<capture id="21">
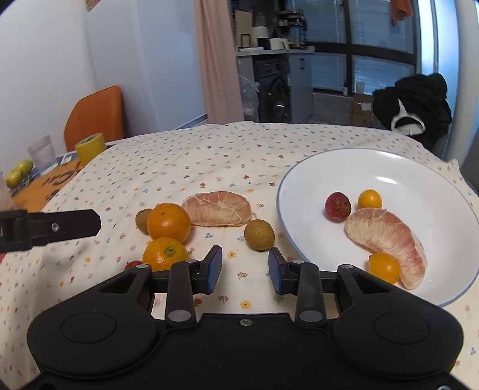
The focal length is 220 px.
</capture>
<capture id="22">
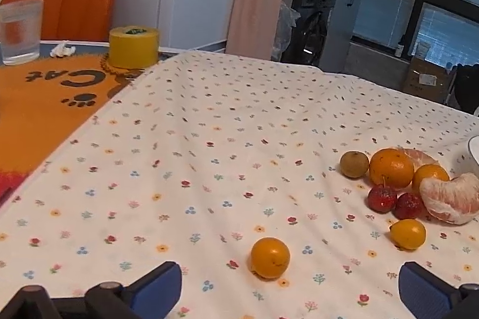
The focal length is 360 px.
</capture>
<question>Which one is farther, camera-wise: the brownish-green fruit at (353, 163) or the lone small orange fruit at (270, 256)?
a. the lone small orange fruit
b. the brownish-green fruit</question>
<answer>b.</answer>
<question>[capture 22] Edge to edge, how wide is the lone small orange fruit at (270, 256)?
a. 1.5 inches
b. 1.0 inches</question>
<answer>b.</answer>
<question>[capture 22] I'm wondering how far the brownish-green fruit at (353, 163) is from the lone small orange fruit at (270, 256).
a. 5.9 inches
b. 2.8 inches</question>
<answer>a.</answer>
